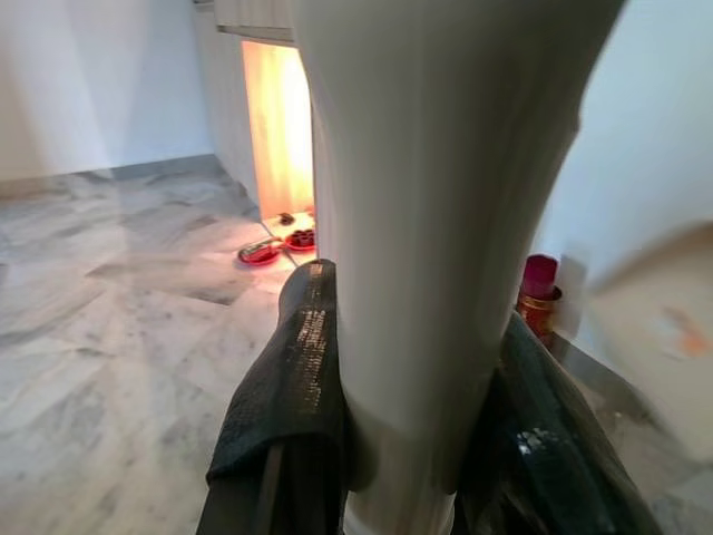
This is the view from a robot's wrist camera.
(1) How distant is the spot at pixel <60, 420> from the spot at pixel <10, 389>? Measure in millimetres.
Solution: Just about 204 mm.
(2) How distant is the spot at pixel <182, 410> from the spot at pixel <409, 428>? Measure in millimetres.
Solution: Just about 1149 mm.
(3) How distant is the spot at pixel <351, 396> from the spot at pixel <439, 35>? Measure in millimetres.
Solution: Just about 47 mm.
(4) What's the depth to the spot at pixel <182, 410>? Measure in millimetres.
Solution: Roughly 1074 mm.
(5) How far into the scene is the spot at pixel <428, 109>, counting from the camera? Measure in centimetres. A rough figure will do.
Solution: Somewhere near 5 cm.
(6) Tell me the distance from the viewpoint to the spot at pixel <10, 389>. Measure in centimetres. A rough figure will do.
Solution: 113 cm.
